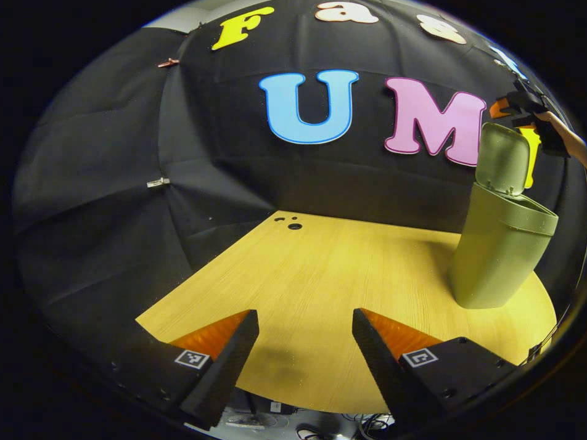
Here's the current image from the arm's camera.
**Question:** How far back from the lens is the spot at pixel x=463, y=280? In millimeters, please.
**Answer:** 306 millimeters

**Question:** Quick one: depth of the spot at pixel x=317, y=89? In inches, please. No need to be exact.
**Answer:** 20 inches

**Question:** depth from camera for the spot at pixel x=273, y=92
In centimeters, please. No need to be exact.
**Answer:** 55 centimeters

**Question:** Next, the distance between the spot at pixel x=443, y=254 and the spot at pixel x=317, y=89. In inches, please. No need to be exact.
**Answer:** 29 inches

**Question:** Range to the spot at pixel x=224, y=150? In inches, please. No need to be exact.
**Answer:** 29 inches

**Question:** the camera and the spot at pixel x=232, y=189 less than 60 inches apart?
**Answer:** yep

